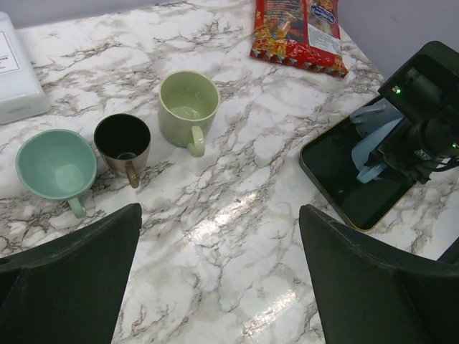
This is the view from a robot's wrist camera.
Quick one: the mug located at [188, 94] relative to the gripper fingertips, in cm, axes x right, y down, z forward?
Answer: (-6.2, -14.7, 30.0)
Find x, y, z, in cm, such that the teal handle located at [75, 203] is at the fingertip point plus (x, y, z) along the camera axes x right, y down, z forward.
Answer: (-18.1, 1.6, 18.6)
